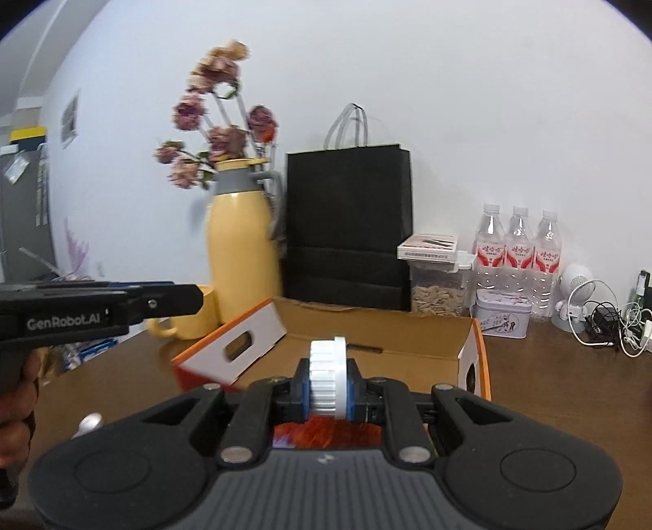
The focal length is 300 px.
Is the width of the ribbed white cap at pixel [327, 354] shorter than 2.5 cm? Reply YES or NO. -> YES
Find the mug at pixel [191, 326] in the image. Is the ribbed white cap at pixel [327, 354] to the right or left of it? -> Right
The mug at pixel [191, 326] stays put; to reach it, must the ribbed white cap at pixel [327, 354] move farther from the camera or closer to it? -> Farther
